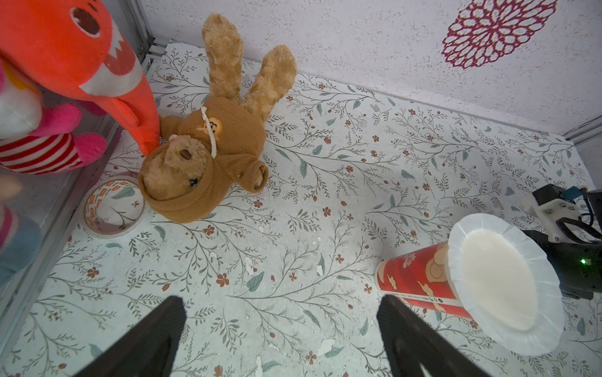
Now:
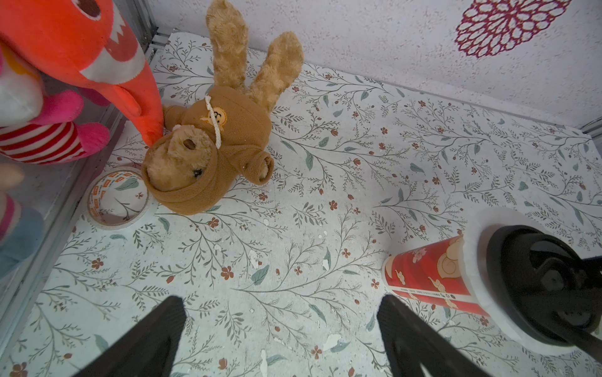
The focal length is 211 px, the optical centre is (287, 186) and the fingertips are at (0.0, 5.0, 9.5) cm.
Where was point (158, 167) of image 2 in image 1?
[154, 176]
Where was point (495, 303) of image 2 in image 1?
[479, 306]
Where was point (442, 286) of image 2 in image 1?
[430, 291]
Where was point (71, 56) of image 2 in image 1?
[71, 72]
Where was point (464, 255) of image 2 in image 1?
[449, 261]
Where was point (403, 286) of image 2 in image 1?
[394, 290]
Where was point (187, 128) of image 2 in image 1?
[183, 138]
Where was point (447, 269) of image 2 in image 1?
[435, 274]
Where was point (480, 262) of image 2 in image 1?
[465, 266]
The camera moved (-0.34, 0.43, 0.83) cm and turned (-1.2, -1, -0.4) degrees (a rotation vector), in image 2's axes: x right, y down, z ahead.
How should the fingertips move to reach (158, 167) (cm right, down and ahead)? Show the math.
In image 1: (154, 176)
Lens distortion: small
With the camera's turn undone = (154, 176) rotated by (1.2, 1, 0.4) degrees = (159, 171)
Disparity in y = 171 - 167 = 4 px, too small to triangulate
Depth by eye ≈ 26.9 cm
Right of the camera = (x - centre x) * depth / focal length = (158 - 287) * 26.9 / 211 = -16.4 cm
Down from the camera = (y - centre y) * depth / focal length = (167 - 186) * 26.9 / 211 = -2.4 cm
From the fingertips = (right, down, depth) - fingertips = (-16.4, -2.4, 26.9) - (0.0, 5.0, 9.5) = (-16.4, -7.4, 17.4) cm
Between the fingers? no
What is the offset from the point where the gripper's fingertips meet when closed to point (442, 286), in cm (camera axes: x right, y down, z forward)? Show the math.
In image 1: (430, 291)
Lens distortion: small
With the camera's turn undone = (430, 291) rotated by (1.2, 1, 0.4) degrees = (433, 288)
Disparity in x = 433 - 442 = -9 px, too small to triangulate
Depth by eye ≈ 22.7 cm
Right of the camera ≈ 16.8 cm
Down from the camera ≈ 10.1 cm
From the fingertips = (right, down, depth) - fingertips = (16.8, 10.1, 22.7) - (0.0, 5.0, 9.5) = (16.8, 5.1, 13.2) cm
Between the fingers? no
